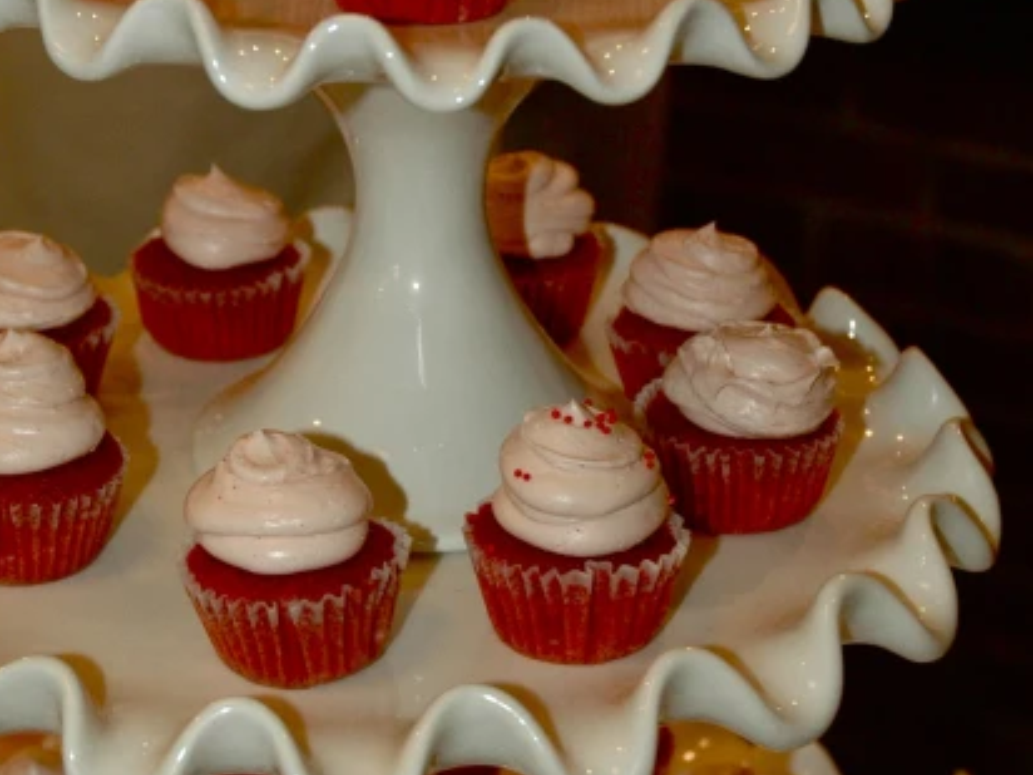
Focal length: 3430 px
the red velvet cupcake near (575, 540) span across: 5.9 cm
